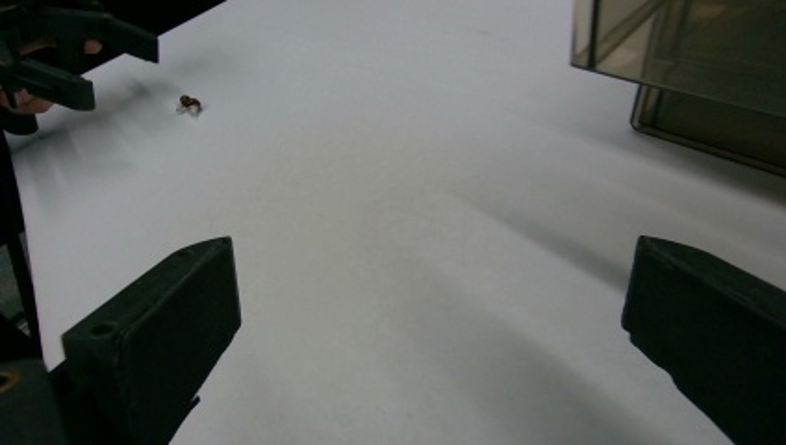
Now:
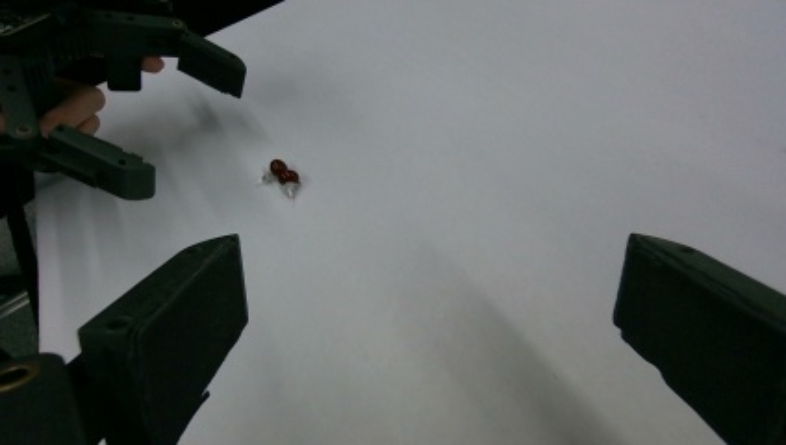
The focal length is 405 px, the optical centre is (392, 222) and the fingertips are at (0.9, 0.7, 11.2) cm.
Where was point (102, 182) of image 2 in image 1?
[59, 97]
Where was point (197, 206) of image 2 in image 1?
[137, 135]
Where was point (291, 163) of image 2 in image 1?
[195, 96]
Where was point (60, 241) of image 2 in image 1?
[39, 194]
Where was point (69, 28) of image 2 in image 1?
[30, 18]
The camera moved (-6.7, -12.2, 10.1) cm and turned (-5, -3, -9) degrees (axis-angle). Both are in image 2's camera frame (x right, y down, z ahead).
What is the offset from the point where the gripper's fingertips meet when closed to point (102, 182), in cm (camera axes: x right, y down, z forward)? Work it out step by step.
In image 1: (59, 97)
Lens distortion: small
With the camera's turn undone = (59, 97) rotated by (5, 3, 9) degrees = (108, 14)
Shift in y = 14 - 182 = -168 px
Pixels from centre = 14 - 222 = -208 px
Depth = (focal length · move down - pixels from centre · move ahead) / shift = (405 · (-12.2) - (-208) · 10.1) / (-168) = (-4941 - (-2100.8)) / (-168) = -2840.2 / (-168) = 16.9 cm
Right of the camera = (x - centre x) · depth / focal length = (102 - 392) · 16.9 / 405 = -12.1 cm
Down from the camera = (y - centre y) · depth / focal length = (182 - 222) · 16.9 / 405 = -1.7 cm
From the fingertips = (right, down, depth) - fingertips = (-12.1, -1.7, 16.9) - (0.9, 0.7, 11.2) = (-13.0, -2.4, 5.7) cm
Between the fingers? no
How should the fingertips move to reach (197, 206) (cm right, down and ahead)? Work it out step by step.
In image 1: (137, 135)
Lens distortion: small
With the camera's turn undone = (137, 135) rotated by (5, 3, 9) degrees = (179, 63)
Shift in y = 63 - 206 = -143 px
Pixels from centre = 63 - 222 = -159 px
Depth = (focal length · move down - pixels from centre · move ahead) / shift = (405 · (-12.2) - (-159) · 10.1) / (-143) = (-4941 - (-1605.9)) / (-143) = -3335.1 / (-143) = 23.3 cm
Right of the camera = (x - centre x) · depth / focal length = (197 - 392) · 23.3 / 405 = -11.2 cm
Down from the camera = (y - centre y) · depth / focal length = (206 - 222) · 23.3 / 405 = -0.9 cm
From the fingertips = (right, down, depth) - fingertips = (-11.2, -0.9, 23.3) - (0.9, 0.7, 11.2) = (-12.1, -1.6, 12.1) cm
Between the fingers? no
